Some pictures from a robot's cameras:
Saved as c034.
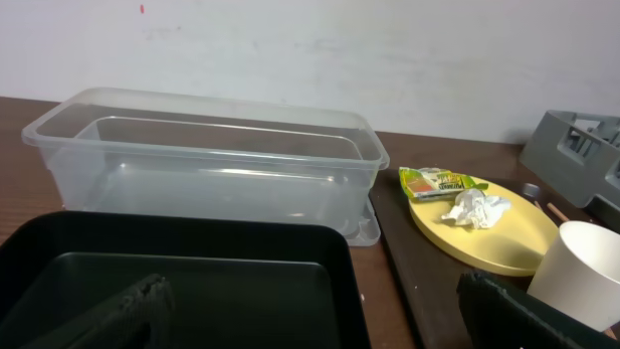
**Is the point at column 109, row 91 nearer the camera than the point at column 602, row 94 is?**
Yes.

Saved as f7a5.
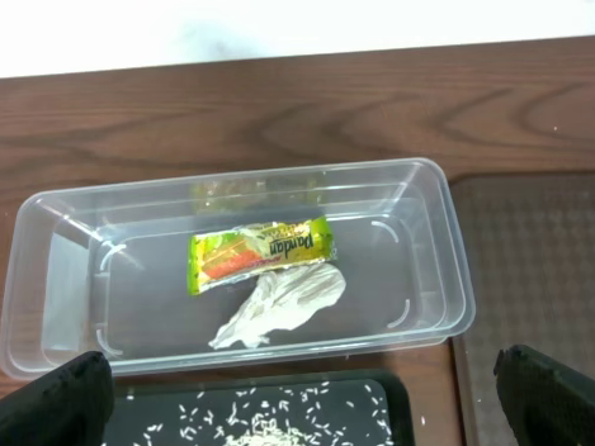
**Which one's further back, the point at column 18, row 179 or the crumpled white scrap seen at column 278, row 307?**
The point at column 18, row 179.

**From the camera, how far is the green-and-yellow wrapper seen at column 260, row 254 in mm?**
About 370 mm.

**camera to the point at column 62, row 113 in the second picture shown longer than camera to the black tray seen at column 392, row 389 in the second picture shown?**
Yes.

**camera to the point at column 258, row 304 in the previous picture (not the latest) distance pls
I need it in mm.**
About 277 mm.

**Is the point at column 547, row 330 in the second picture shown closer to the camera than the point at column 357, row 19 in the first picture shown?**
Yes.

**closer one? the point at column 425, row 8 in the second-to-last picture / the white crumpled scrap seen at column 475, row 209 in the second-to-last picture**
The white crumpled scrap seen at column 475, row 209 in the second-to-last picture.

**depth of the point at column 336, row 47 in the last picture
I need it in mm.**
About 471 mm.

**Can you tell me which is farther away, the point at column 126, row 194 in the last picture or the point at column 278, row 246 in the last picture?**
The point at column 278, row 246 in the last picture.

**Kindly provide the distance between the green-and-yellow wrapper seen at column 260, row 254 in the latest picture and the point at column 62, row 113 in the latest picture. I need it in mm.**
About 286 mm.

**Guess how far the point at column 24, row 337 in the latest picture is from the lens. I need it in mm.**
About 282 mm.

